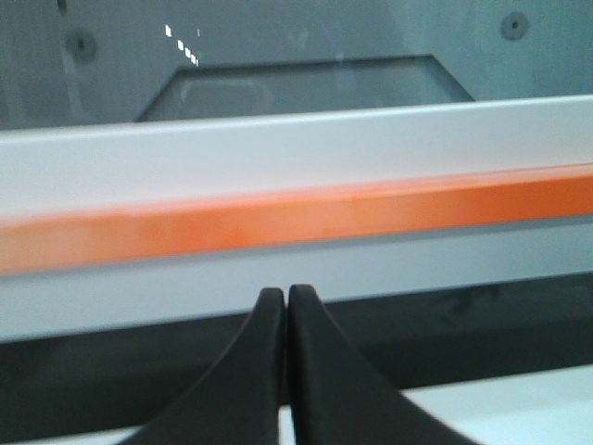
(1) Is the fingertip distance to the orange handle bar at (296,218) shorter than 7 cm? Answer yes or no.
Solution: no
